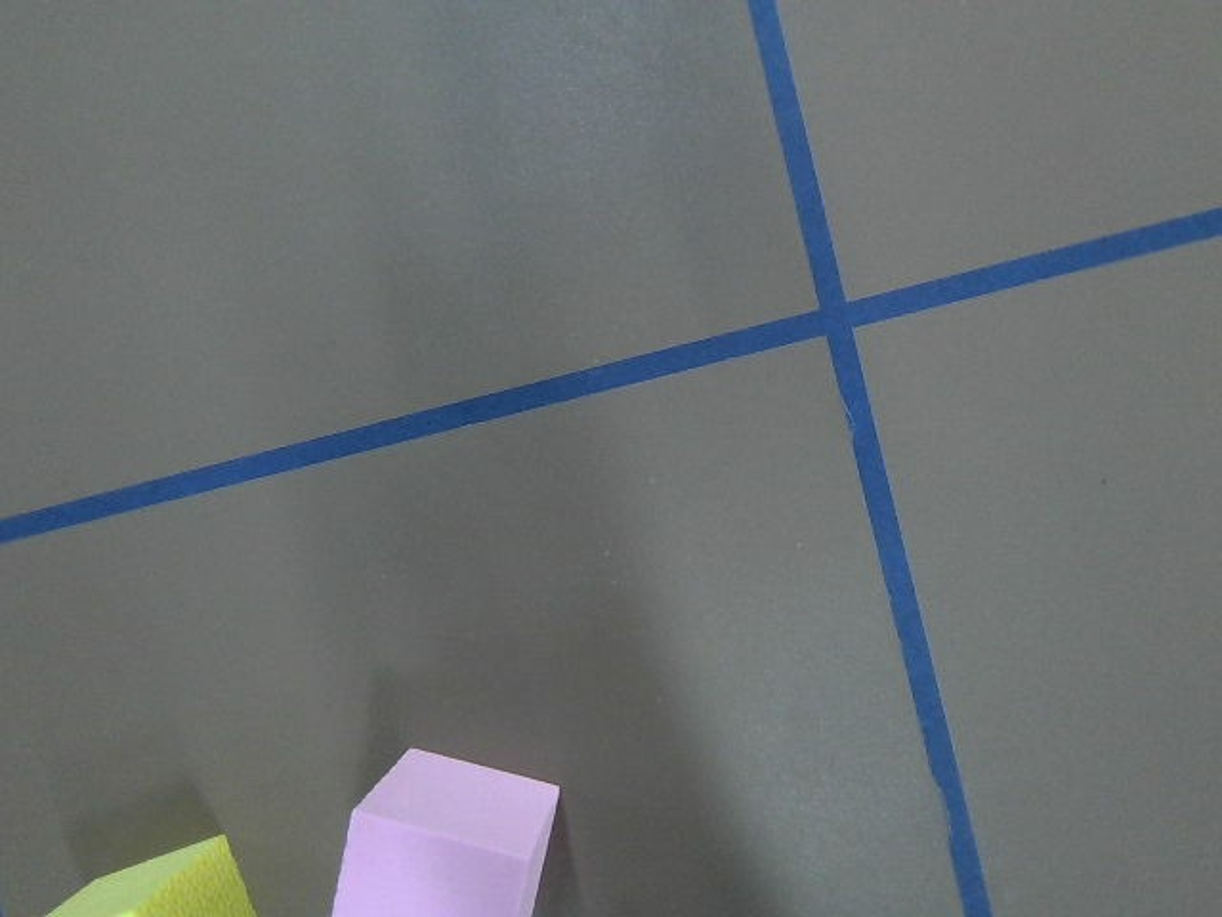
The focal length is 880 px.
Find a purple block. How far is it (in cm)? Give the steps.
Location: (447, 839)
Edge pixels: (351, 827), (541, 870)
Size in pixels = sqrt((541 - 351)**2 + (870 - 827)**2) = 195 px
Physical size ~ 6.4 cm
Depth = focal length * physical size / size in pixels = 880 * 6.4 / 195 = 28.9 cm
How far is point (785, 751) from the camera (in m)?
0.34
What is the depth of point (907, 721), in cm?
33.8
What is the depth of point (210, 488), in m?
0.36
